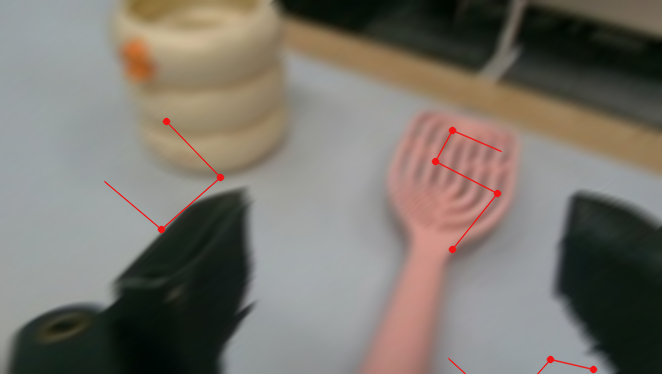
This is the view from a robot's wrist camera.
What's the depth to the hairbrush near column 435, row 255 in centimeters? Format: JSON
{"answer_cm": 25.1}
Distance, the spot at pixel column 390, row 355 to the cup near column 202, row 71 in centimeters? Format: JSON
{"answer_cm": 18.0}
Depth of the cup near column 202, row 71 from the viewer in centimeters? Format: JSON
{"answer_cm": 27.1}
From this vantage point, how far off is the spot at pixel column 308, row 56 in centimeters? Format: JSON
{"answer_cm": 49.4}
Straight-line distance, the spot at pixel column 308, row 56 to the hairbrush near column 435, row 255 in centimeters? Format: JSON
{"answer_cm": 30.5}
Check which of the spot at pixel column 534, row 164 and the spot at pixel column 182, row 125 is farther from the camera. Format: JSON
{"answer": "spot at pixel column 534, row 164"}
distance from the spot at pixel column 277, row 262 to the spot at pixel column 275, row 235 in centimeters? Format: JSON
{"answer_cm": 2.0}
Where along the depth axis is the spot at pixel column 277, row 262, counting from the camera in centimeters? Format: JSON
{"answer_cm": 27.6}
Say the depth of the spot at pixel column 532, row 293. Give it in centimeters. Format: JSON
{"answer_cm": 26.4}
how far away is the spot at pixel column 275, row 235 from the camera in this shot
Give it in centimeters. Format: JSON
{"answer_cm": 29.0}
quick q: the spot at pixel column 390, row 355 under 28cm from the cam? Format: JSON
{"answer": true}
